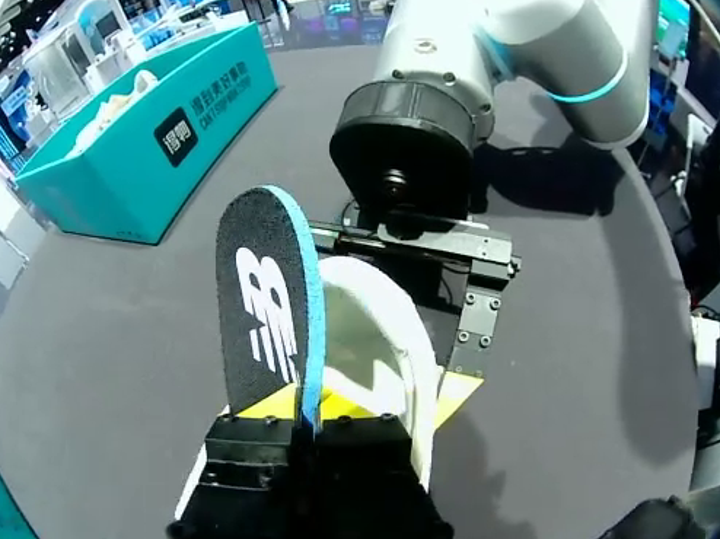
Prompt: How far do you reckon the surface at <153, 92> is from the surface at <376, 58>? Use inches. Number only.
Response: 18.0

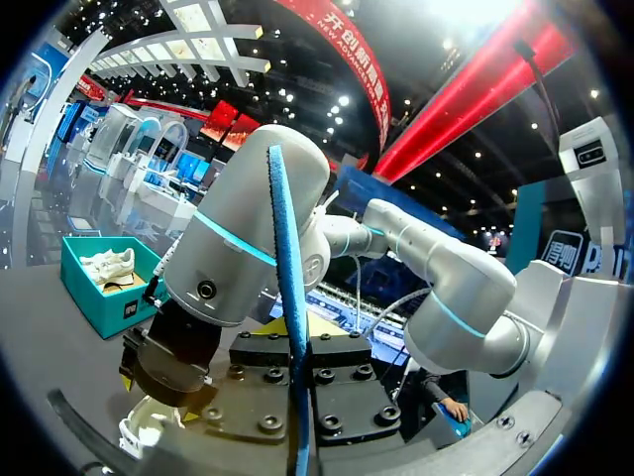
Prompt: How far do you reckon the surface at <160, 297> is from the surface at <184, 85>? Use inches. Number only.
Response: 328.4

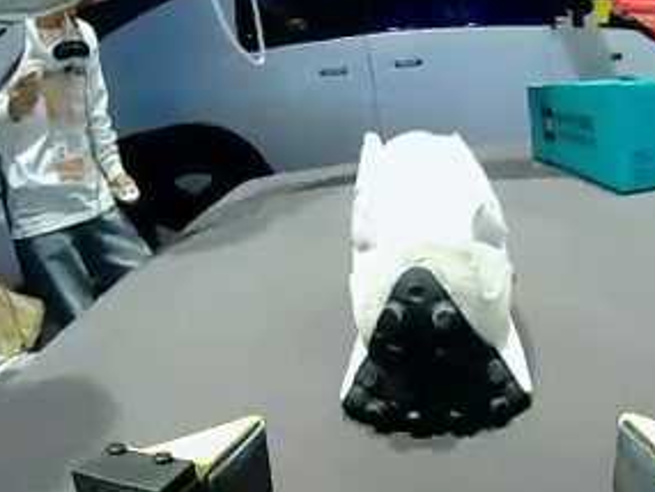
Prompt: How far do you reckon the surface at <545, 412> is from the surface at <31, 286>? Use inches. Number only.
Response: 60.8

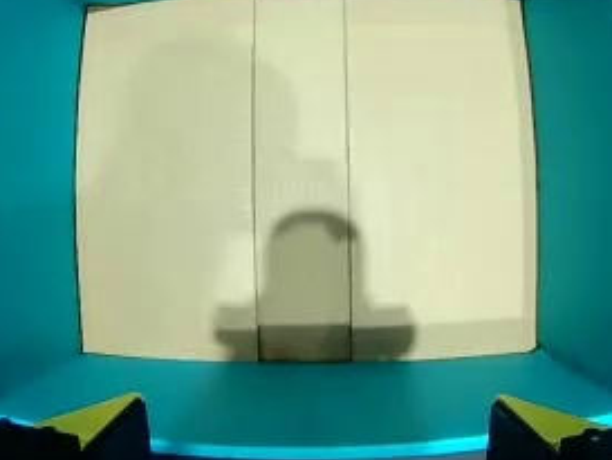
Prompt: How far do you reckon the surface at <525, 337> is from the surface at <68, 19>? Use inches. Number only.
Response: 16.9

